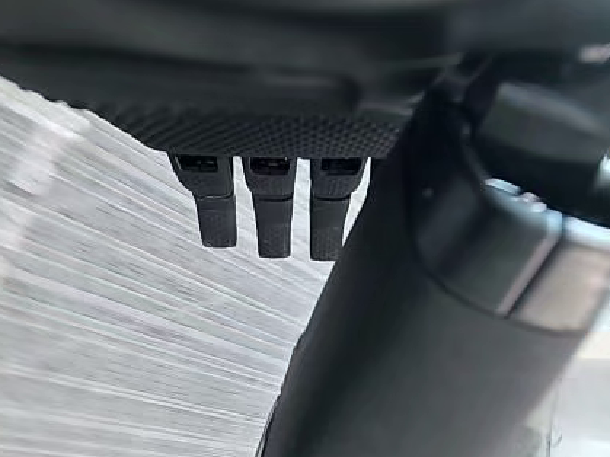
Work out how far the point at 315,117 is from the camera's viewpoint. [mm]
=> That's 69 mm.
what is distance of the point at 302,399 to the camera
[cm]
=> 6.9 cm, roughly.
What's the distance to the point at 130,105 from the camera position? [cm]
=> The depth is 6.4 cm.
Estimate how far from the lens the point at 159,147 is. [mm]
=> The depth is 89 mm.
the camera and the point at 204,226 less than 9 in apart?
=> Yes.
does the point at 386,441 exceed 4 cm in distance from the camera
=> Yes.
